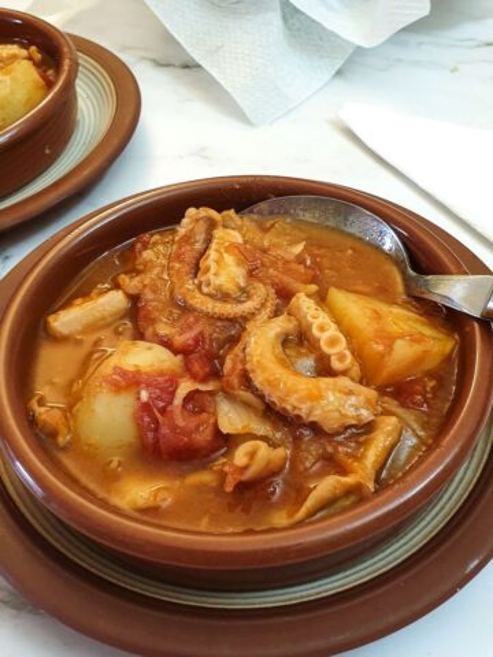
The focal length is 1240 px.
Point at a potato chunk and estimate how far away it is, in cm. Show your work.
Position in the image: (389, 337)
Endpoints: (326, 303), (438, 364)
Size in the image = √((438 − 326)² + (364 − 303)²) = 128 px
True size ≈ 4.5 cm
Depth = focal length × true size / size in the image = 1240 × 4.5 / 128 = 43.6 cm
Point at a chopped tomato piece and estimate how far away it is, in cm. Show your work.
Position in the image: (181, 429)
Endpoints: (143, 433), (217, 426)
Size in the image = √((217 − 143)² + (433 − 426)²) = 74 px
True size ≈ 2.4 cm
Depth = focal length × true size / size in the image = 1240 × 2.4 / 74 = 40.2 cm
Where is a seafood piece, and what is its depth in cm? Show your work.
Position in the image: (300, 388)
Endpoints: (247, 341), (364, 423)
Size in the image = √((364 − 247)² + (423 − 341)²) = 143 px
True size ≈ 4.8 cm
Depth = focal length × true size / size in the image = 1240 × 4.8 / 143 = 41.6 cm
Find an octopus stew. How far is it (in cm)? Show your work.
Position in the image: (238, 372)
Endpoints: (33, 385), (452, 360)
Size in the image = √((452 − 33)² + (385 − 360)²) = 420 px
True size ≈ 14.4 cm
Depth = focal length × true size / size in the image = 1240 × 14.4 / 420 = 42.5 cm
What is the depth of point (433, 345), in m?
0.430
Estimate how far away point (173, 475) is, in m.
0.406
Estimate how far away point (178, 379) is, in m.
0.420
